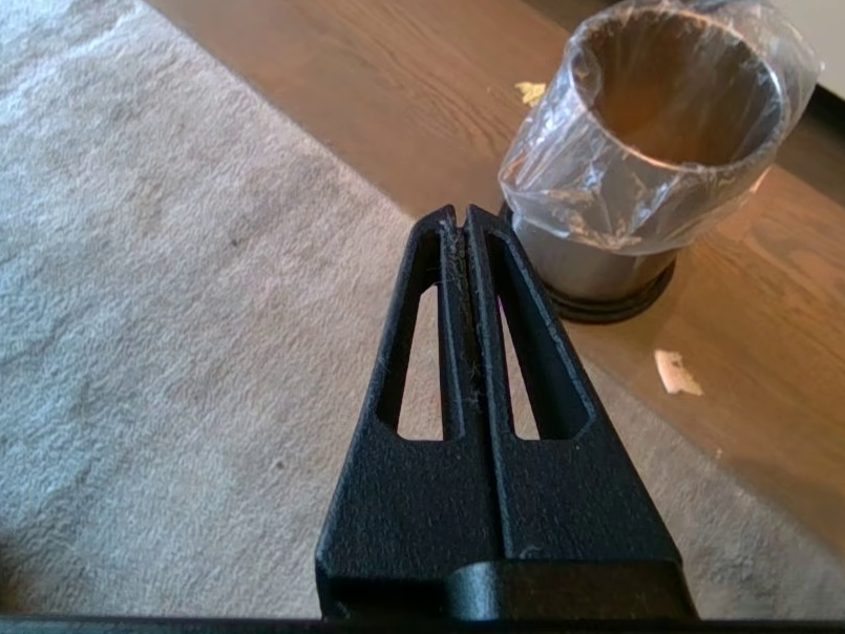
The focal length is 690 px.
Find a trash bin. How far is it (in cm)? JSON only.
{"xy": [664, 115], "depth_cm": 73.5}
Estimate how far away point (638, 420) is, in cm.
78.9
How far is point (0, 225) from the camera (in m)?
0.865
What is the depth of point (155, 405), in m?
0.769
